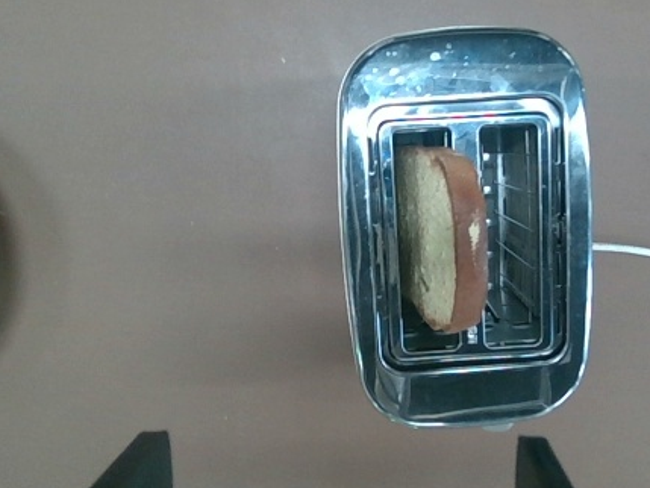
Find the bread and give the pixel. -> x=441, y=235
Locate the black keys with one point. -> I can't find the black keys in this picture.
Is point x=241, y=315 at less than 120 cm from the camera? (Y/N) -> Y
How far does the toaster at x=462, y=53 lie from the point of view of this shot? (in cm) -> It's 33.6 cm away.
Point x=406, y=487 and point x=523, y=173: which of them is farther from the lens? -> point x=406, y=487
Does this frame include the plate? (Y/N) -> N
